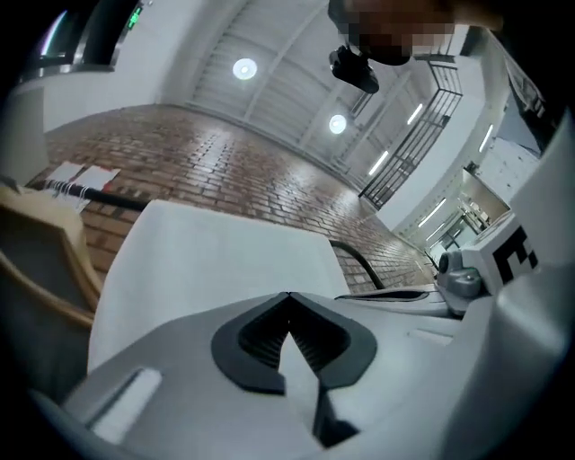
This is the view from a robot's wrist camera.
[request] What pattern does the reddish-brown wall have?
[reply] It has a brickwork pattern with rows of rectangular bricks.
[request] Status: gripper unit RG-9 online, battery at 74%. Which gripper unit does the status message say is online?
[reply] The status message says gripper unit RG-9 is online.
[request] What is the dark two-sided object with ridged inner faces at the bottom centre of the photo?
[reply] It is the pair of black, ridged gripper fingers.
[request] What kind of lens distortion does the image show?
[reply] Strong fisheye distortion with dark corners.
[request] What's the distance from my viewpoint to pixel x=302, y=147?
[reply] It's about 363.2 cm away.
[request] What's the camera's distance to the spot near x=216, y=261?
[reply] I'd say 18.4 cm.
